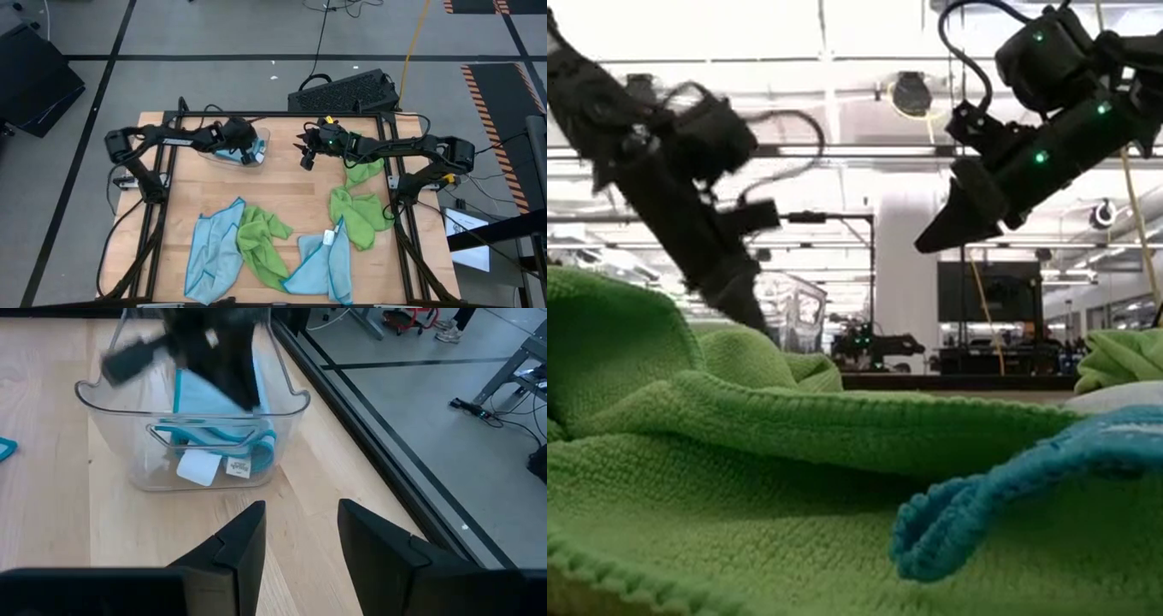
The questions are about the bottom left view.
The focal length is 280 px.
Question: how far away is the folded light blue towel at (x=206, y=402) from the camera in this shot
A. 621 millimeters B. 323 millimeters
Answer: B.

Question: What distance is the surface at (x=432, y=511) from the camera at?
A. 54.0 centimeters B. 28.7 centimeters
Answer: B.

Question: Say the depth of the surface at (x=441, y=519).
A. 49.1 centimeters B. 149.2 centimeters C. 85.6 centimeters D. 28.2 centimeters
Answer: D.

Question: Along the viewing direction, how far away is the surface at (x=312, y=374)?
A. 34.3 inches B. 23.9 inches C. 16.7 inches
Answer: C.

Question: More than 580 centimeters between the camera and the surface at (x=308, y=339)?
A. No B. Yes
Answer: A.

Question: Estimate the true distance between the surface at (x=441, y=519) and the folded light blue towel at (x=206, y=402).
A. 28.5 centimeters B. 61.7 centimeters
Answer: A.

